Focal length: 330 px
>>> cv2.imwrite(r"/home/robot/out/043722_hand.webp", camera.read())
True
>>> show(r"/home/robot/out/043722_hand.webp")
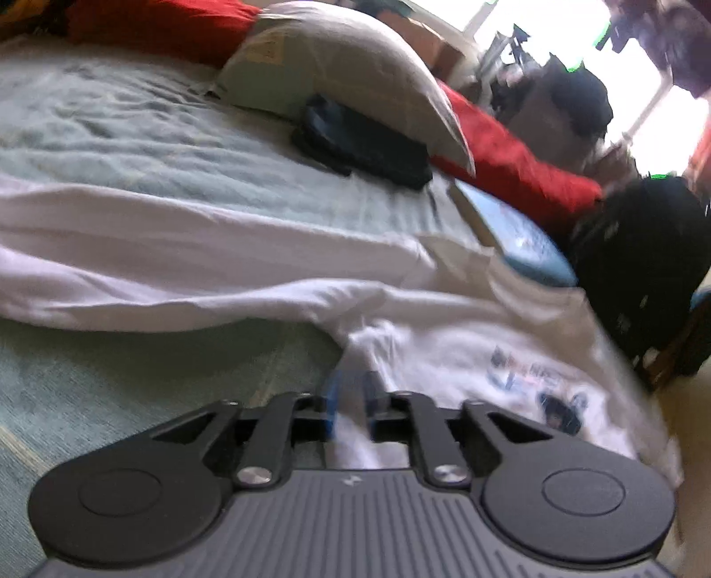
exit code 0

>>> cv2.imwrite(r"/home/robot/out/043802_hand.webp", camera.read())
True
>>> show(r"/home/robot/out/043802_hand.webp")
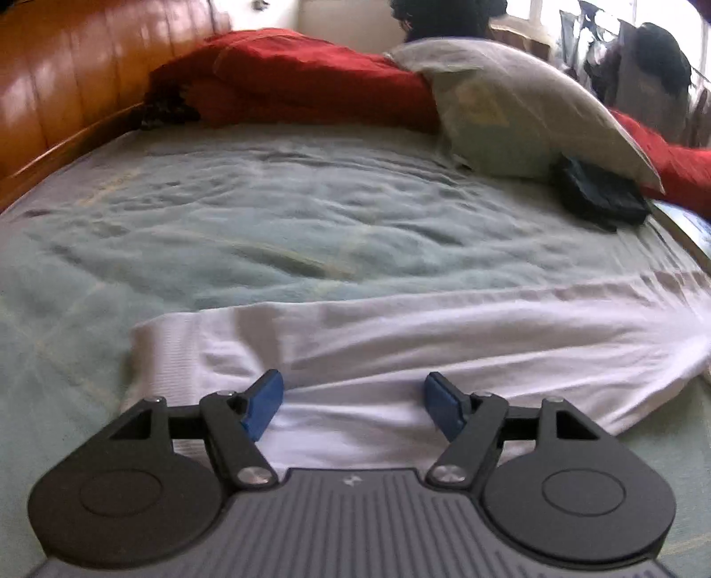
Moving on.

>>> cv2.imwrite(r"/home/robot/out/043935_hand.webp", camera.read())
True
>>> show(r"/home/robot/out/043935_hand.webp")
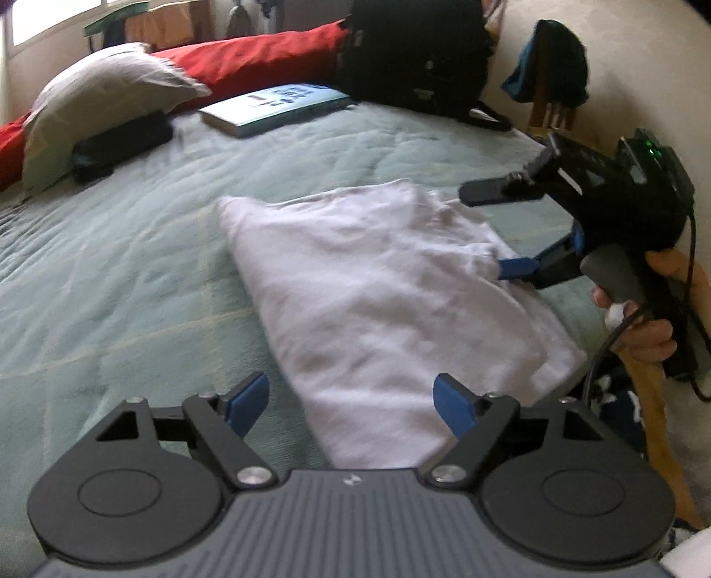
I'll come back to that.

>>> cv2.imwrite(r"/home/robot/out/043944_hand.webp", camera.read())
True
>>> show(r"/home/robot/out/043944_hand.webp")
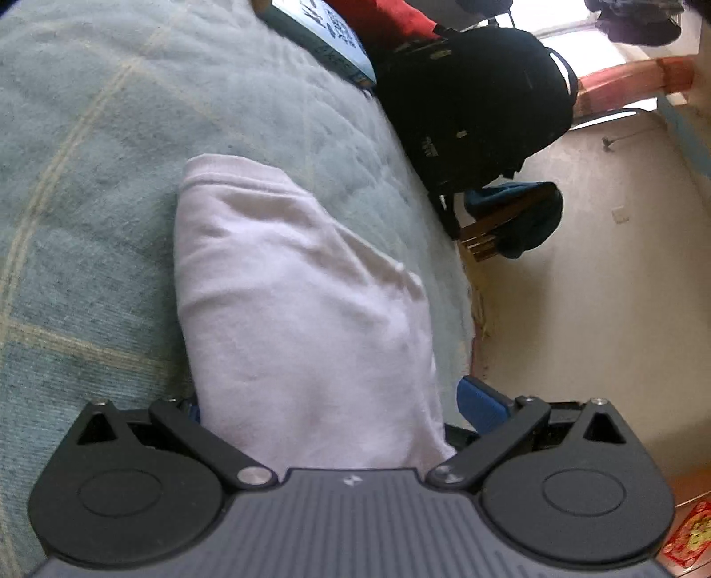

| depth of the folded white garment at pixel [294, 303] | 15.0 centimeters |
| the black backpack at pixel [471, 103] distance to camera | 53.9 centimeters |
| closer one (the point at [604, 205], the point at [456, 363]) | The point at [456, 363] |
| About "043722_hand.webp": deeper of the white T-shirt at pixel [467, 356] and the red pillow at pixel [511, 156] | The red pillow |
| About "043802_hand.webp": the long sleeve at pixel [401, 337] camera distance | 17.9 centimeters |
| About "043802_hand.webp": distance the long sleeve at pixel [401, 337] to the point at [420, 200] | 19.7 centimeters |
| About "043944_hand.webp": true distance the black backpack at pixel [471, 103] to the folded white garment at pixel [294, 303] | 60.8 centimeters |
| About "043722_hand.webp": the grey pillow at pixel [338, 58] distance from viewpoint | 41.1 centimeters |
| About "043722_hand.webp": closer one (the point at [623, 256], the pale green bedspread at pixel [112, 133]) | The pale green bedspread at pixel [112, 133] |
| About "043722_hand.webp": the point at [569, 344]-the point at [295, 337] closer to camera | The point at [295, 337] |
